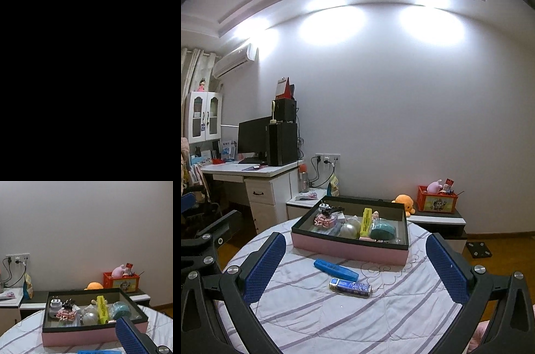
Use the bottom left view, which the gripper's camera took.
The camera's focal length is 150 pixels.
ok so the point at (62, 295) and the point at (23, 320), which one is further away from the camera in this shot -> the point at (62, 295)
ok so the point at (119, 260) and the point at (167, 300), which one is further away from the camera in this shot -> the point at (167, 300)
ok so the point at (32, 307) and the point at (4, 279), which one is further away from the camera in this shot -> the point at (4, 279)
How far from the camera would you say the point at (129, 197) is? -> 1.47 m
If I drew a straight line from the point at (62, 295) to the point at (32, 307), how long would it be? -> 0.71 m
